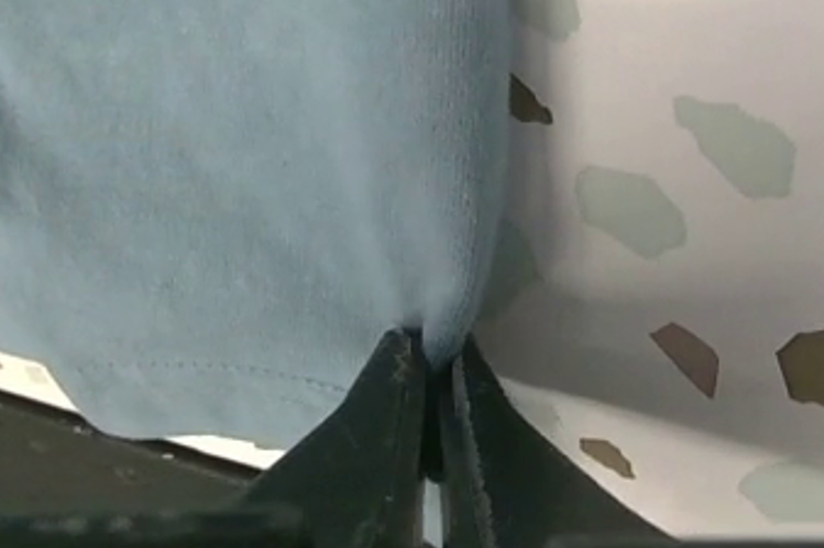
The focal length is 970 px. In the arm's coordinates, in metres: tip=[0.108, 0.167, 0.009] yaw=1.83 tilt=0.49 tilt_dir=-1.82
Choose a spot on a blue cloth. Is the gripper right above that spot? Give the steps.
Blue cloth: pixel (77, 35)
Where the gripper would land: (440, 341)
Gap right in the image ≈ -0.054 m
Gap up in the image ≈ 0.044 m
Image right, in the arm's axes = (cos(yaw), sin(yaw)) = (cos(1.83), sin(1.83)) = (-0.256, 0.967)
Image up, in the arm's axes = (-sin(yaw), cos(yaw)) = (-0.967, -0.256)
Move = gap right × image right + gap up × image up = -0.054 × (-0.256, 0.967) + 0.044 × (-0.967, -0.256) = (-0.029, -0.063) m
Target = tip + move = (0.108, 0.167) + (-0.029, -0.063) = (0.079, 0.104) m
Length of the move = √((-0.029)² + (-0.063)²) = 0.069 m
Lined up (within 0.02 m)? 0.069 ≥ 0.02, so no
